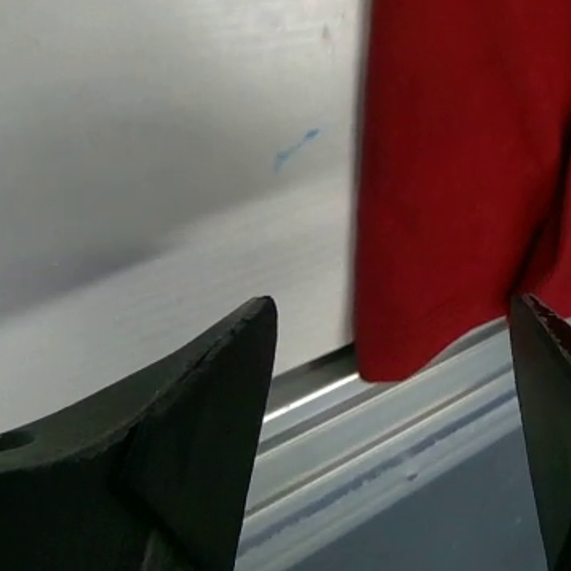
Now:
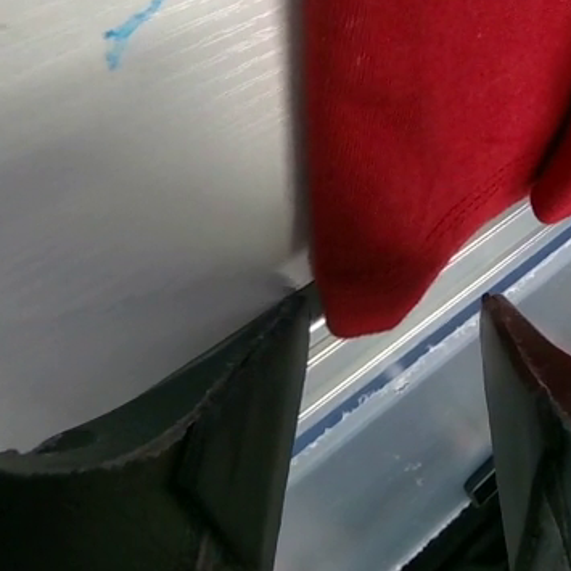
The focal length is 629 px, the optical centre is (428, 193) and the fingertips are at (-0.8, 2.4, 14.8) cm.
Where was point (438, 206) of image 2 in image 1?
[435, 294]
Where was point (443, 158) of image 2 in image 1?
[438, 260]
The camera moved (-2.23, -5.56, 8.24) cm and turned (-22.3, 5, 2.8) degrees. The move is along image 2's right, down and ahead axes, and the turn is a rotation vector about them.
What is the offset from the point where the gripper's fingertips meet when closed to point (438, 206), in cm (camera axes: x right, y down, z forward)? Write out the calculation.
In image 1: (435, 294)
Lens distortion: small
Corrected for the turn = (435, 294) rotated by (22.3, -5, -2.8) degrees = (378, 47)
Shift in y = 47 − 206 = -159 px
Pixels from centre = 47 − 193 = -146 px
Depth = (focal length × move down − pixels from centre × move ahead) / shift = (629 × (-5.56) − (-146) × 8.24) / (-159) = (-3497.24 − (-1203.04)) / (-159) = -2294.2 / (-159) = 14.4 cm
Right of the camera = (x − centre x) × depth / focal length = (438 − 428) × 14.4 / 629 = 0.2 cm
Down from the camera = (y − centre y) × depth / focal length = (206 − 193) × 14.4 / 629 = 0.3 cm
From the fingertips = (right, down, depth) − fingertips = (0.2, 0.3, 14.4) − (-0.8, 2.4, 14.8) = (1.0, -2.1, -0.4) cm
Would closing now pinch that exact spot? maybe
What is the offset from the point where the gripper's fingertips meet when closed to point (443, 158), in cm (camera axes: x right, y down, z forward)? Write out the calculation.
In image 1: (438, 260)
Lens distortion: small
Corrected for the turn = (438, 260) rotated by (22.3, -5, -2.8) degrees = (379, 11)
Shift in y = 11 − 158 = -147 px
Pixels from centre = 11 − 193 = -182 px
Depth = (focal length × move down − pixels from centre × move ahead) / shift = (629 × (-5.56) − (-182) × 8.24) / (-147) = (-3497.24 − (-1499.68)) / (-147) = -1997.56 / (-147) = 13.6 cm
Right of the camera = (x − centre x) × depth / focal length = (443 − 428) × 13.6 / 629 = 0.3 cm
Down from the camera = (y − centre y) × depth / focal length = (158 − 193) × 13.6 / 629 = -0.8 cm
From the fingertips = (right, down, depth) − fingertips = (0.3, -0.8, 13.6) − (-0.8, 2.4, 14.8) = (1.1, -3.2, -1.2) cm
Would closing now pinch that exact spot? no
